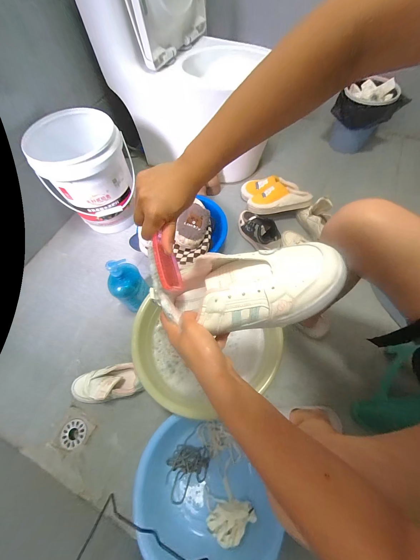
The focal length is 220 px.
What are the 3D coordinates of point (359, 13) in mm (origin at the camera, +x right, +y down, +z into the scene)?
(122, -217, 180)

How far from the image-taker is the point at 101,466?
0.604m

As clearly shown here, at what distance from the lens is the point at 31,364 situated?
708 millimetres

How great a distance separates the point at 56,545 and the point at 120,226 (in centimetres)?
91.7

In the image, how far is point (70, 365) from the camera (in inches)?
28.38

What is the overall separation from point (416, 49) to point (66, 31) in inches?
41.13

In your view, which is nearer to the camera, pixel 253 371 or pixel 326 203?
pixel 253 371

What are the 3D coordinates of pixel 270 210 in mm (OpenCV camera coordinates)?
(243, -278, 882)

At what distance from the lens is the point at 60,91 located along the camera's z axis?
843 mm

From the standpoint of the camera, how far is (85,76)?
0.825 m

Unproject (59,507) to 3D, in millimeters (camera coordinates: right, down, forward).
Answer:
(-343, 519, 506)

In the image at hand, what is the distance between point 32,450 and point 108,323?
1.274ft

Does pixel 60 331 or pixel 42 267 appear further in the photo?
pixel 42 267

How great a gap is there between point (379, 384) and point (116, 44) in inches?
52.57

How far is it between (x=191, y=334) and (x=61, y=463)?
680 mm

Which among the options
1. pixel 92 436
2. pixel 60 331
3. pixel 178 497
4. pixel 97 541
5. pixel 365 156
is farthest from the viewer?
pixel 365 156

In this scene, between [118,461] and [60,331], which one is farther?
[60,331]

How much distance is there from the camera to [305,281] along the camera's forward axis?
25.8 centimetres

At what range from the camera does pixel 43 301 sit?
79.8 cm

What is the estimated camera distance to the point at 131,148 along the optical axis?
3.582ft

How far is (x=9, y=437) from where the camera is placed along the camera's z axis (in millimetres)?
626

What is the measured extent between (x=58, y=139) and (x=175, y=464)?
1.127m

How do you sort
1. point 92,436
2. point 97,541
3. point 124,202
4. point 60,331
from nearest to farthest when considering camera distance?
point 97,541 < point 92,436 < point 60,331 < point 124,202
